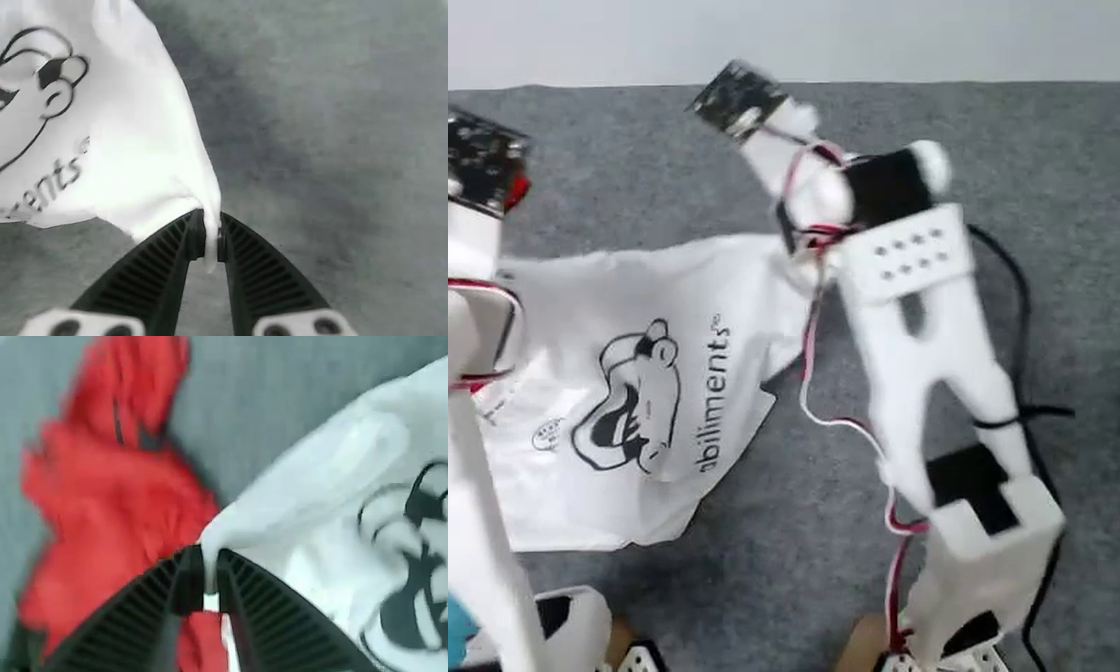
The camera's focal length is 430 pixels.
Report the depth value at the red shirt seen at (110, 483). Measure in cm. 32.9cm.
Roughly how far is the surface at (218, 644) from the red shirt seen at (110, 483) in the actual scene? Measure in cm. 14.1cm.
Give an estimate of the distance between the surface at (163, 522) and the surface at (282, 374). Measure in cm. 14.5cm.
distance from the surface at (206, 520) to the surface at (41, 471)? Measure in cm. 14.9cm.
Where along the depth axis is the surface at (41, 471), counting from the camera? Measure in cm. 35.6cm.
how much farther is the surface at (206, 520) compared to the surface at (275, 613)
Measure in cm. 21.0cm.
